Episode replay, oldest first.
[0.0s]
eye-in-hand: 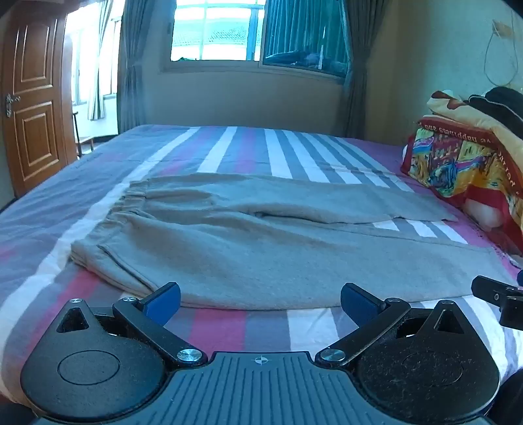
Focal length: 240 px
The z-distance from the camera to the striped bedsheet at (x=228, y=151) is 0.82 m.
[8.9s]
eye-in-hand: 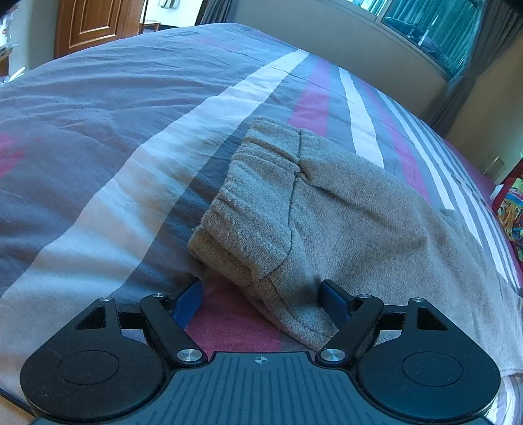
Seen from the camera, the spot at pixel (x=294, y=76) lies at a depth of 0.48 m.
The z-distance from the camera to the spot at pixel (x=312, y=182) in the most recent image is 0.17 m.
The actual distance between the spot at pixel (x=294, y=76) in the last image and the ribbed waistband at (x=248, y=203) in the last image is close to 0.49 m.
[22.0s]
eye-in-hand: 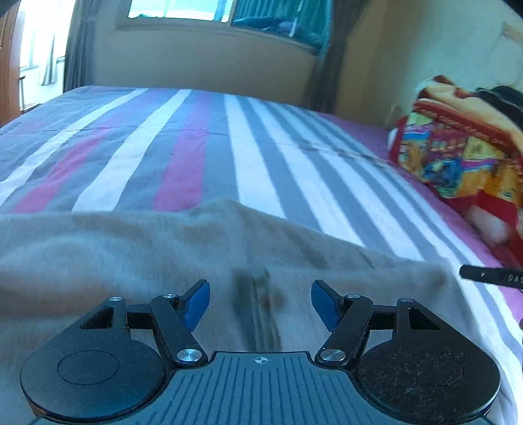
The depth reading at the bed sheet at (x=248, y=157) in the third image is 0.44 m.
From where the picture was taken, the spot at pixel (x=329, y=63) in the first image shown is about 1.98 m away.
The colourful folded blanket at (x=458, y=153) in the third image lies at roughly 0.58 m from the camera.
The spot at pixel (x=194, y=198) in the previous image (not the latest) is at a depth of 0.17 m.
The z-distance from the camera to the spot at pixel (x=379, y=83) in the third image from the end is 1.84 m.
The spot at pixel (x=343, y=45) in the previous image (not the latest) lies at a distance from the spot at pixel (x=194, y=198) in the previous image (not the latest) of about 1.92 m.
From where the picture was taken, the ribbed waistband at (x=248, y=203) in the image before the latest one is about 0.13 m away.
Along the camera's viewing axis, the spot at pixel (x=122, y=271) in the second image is 0.12 m out.
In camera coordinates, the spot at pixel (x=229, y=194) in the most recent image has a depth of 0.32 m.
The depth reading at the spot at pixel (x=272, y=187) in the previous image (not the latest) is 0.15 m.
